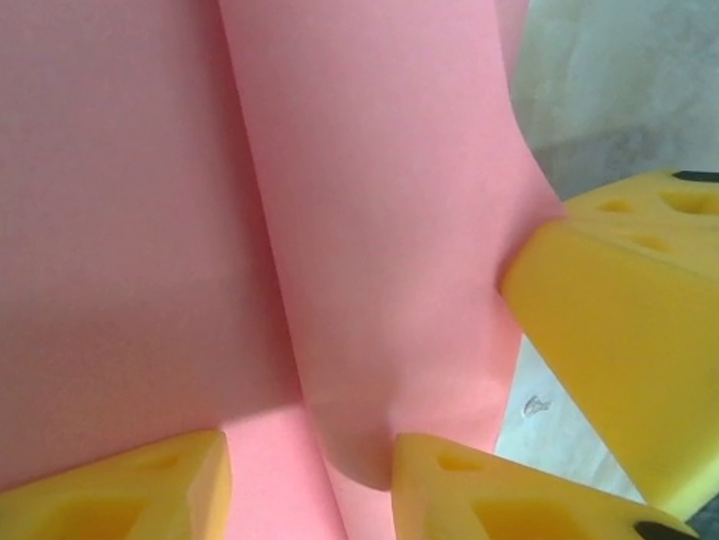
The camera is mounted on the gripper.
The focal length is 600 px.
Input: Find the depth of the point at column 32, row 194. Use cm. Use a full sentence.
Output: The distance between the lens and the point at column 32, row 194 is 6.0cm.
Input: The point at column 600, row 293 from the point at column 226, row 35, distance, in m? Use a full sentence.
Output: The distance separating the point at column 600, row 293 and the point at column 226, row 35 is roughly 0.059m.
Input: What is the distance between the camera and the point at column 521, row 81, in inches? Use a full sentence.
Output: From where the picture was taken, the point at column 521, row 81 is about 4.3in away.
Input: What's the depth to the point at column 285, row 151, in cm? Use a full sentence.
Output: The range from the camera to the point at column 285, row 151 is 7.7cm.
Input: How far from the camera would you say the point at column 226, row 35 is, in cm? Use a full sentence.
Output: From the lens, the point at column 226, row 35 is about 6.8cm away.
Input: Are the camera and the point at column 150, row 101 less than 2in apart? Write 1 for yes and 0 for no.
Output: 0
